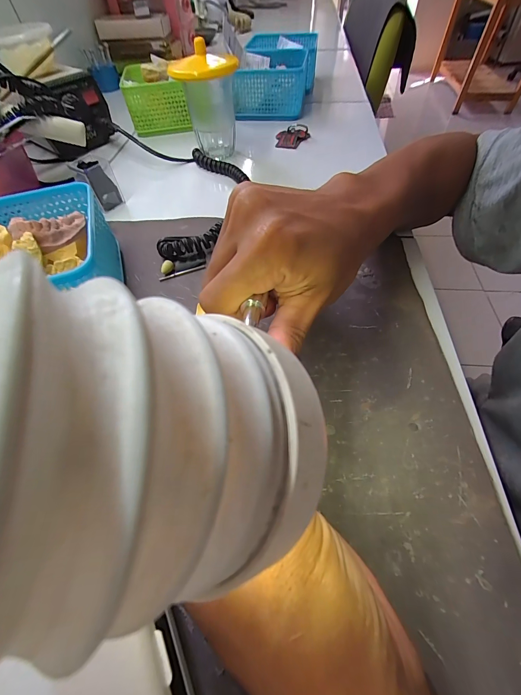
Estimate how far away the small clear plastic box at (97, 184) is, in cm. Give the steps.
Edges: (78, 160), (120, 205)
Actual span ≈ 7.2 cm
Span in the image = √((120 - 78)² + (205 - 160)²) = 62 px
Focal length ≈ 290 px
Depth = focal length · actual span / span in the image = 290 · 7.2 / 62 = 33.7 cm
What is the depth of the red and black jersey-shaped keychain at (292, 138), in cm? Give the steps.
Edges: (276, 147), (308, 127)
Actual span ≈ 5.6 cm
Span in the image = √((308 - 276)² + (147 - 127)²) = 38 px
Depth = focal length · actual span / span in the image = 290 · 5.6 / 38 = 42.7 cm
